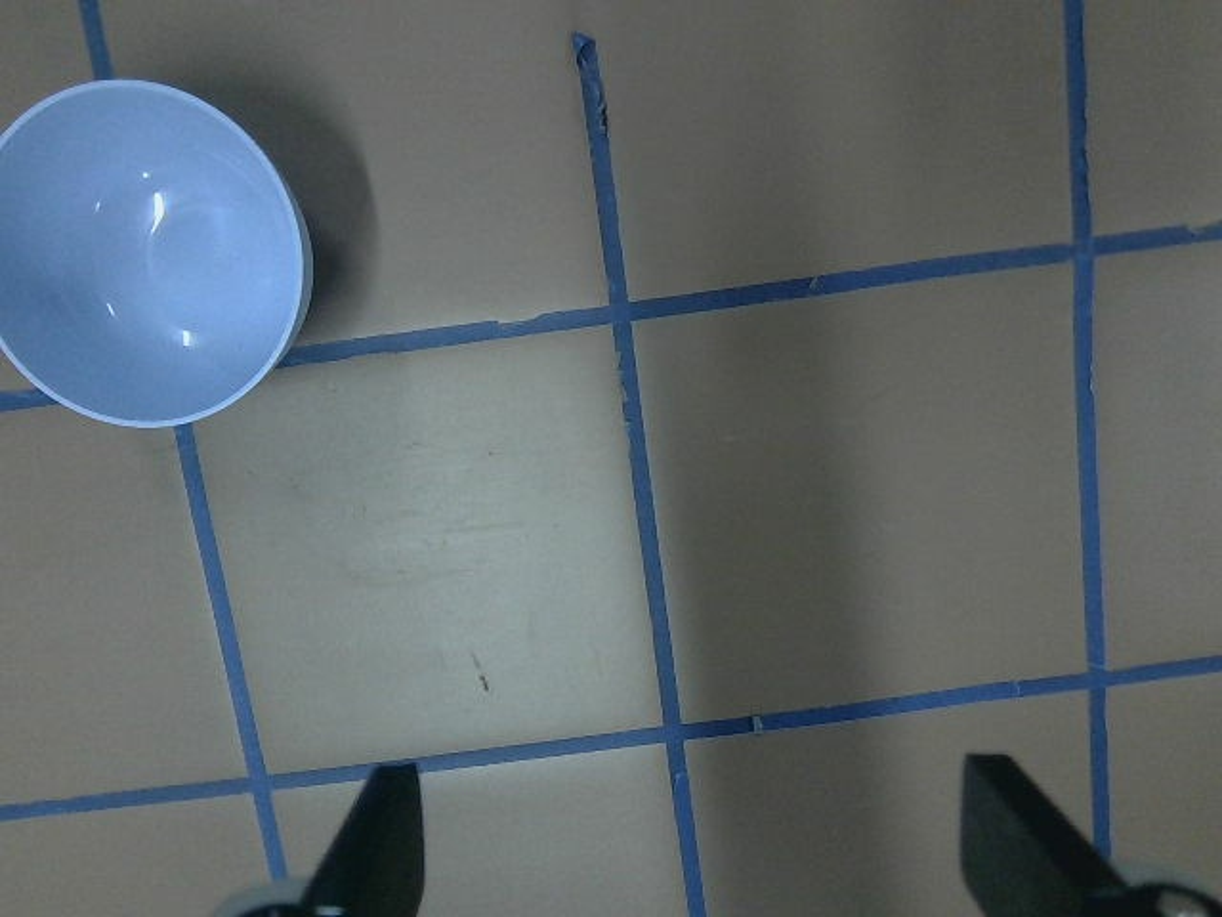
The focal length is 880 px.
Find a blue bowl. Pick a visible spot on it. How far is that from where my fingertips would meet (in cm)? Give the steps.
Where the fingertips would meet: pixel (684, 779), depth: about 16.0 cm
Blue bowl: pixel (159, 266), depth: about 44.6 cm
Ahead = object depth - fingertip depth = 44.6 - 16.0 = 28.6 cm
Right of the fingertips: about -24.4 cm
Down from the fingertips: about -15.5 cm
Straight-line distance = sqrt(ahead^2 + right^2 + down^2) = sqrt(28.6^2 + (-24.4)^2 + (-15.5)^2) = 40.7 cm
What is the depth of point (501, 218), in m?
0.451
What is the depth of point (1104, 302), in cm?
45.6
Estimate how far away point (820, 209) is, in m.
0.450
